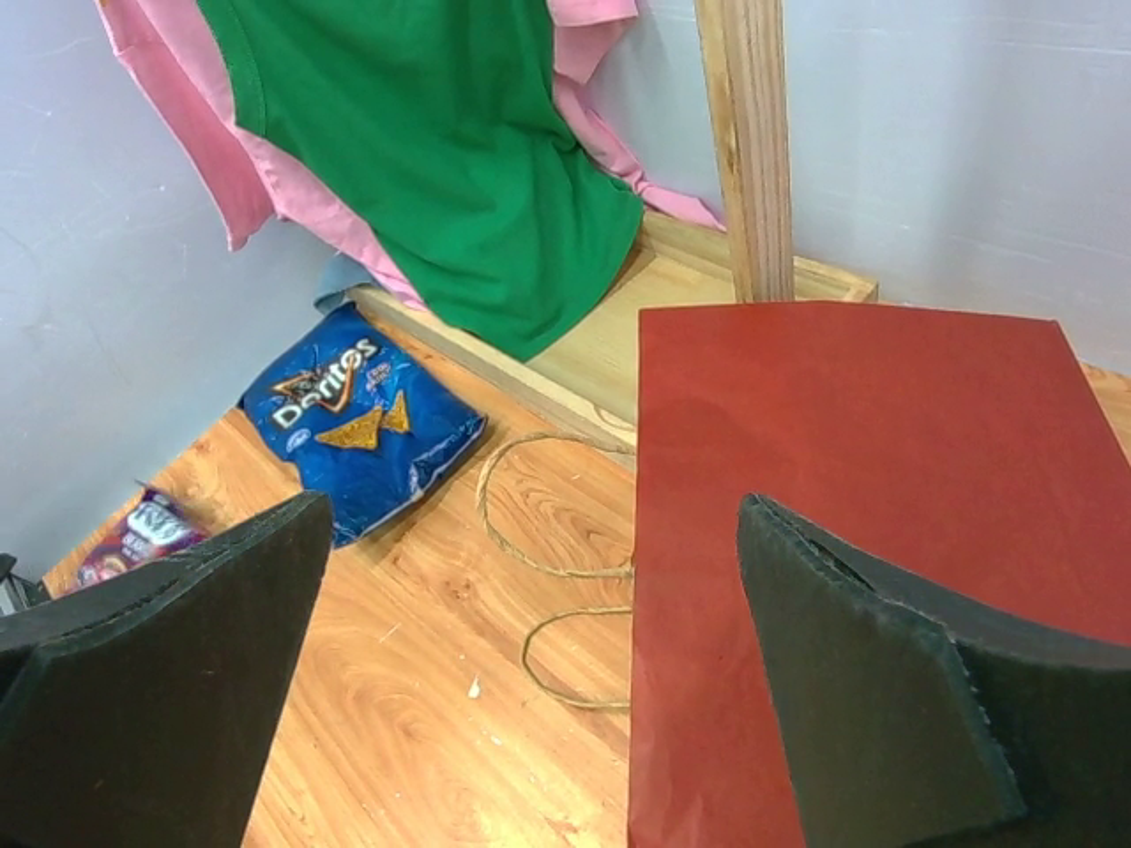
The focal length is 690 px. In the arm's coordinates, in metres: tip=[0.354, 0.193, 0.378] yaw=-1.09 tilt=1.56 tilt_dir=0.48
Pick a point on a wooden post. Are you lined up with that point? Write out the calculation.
Wooden post: at (739, 30)
Spot straight below the gripper: (662, 740)
Gap right in the image ≈ 0.088 m
Gap up in the image ≈ 0.272 m
Image right, in the arm's axes = (cos(yaw), sin(yaw)) = (cos(-1.09), sin(-1.09)) = (0.462, -0.887)
Image up, in the arm's axes = (-sin(yaw), cos(yaw)) = (0.887, 0.462)
Move = gap right × image right + gap up × image up = 0.088 × (0.462, -0.887) + 0.272 × (0.887, 0.462) = (0.282, 0.048) m
Goal = tip + move = (0.354, 0.193) + (0.282, 0.048) = (0.636, 0.241) m
Length of the move = √(0.282² + 0.048²) = 0.286 m
Lined up (within 0.02 m)? 0.286 ≥ 0.02, so no
